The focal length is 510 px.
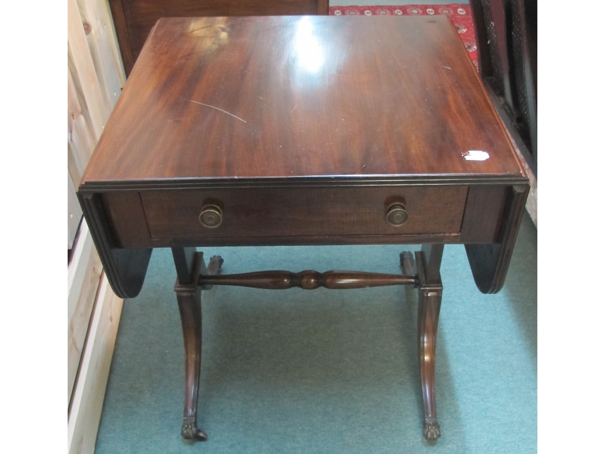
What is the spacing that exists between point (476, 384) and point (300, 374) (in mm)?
476

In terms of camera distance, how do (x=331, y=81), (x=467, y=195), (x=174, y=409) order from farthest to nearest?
(x=174, y=409), (x=331, y=81), (x=467, y=195)

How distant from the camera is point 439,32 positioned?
3.93 ft

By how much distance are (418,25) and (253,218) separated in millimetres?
688

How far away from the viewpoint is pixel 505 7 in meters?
1.33

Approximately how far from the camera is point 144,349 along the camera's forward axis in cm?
149

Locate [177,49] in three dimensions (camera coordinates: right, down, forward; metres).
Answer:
(-0.28, -0.40, 1.15)

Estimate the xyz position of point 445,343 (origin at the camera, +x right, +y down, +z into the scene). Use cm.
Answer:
(41, 34, 149)

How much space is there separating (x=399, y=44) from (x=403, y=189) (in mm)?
478

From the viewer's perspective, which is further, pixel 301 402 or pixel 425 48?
pixel 301 402

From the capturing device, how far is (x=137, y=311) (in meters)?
1.59

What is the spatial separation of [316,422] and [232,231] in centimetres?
66

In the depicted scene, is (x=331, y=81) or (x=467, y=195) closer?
(x=467, y=195)

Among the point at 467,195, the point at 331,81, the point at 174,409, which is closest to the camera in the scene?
the point at 467,195

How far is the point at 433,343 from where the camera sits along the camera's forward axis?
1.32 m

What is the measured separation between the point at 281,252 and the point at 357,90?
34.3 inches

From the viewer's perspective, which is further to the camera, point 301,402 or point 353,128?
point 301,402

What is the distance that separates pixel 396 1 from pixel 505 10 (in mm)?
1994

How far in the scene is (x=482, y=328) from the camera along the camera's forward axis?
1.52m

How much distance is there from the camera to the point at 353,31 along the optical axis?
1208 mm

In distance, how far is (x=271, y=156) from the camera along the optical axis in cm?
85

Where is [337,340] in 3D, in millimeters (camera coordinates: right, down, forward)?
(103, 331, 1501)

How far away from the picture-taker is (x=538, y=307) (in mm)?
900
